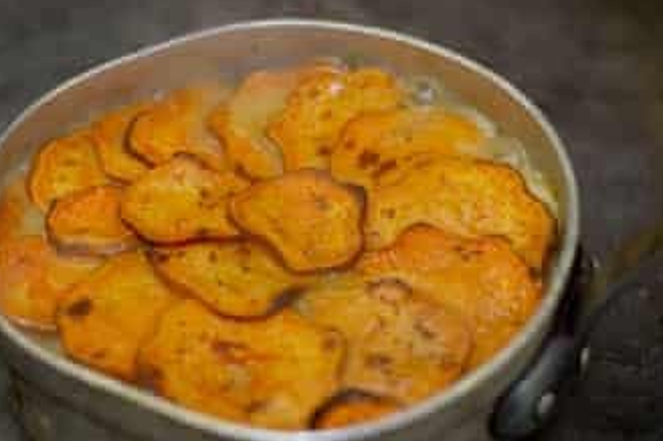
longest extent of the browned potato slice at pixel (243, 365):
68 millimetres
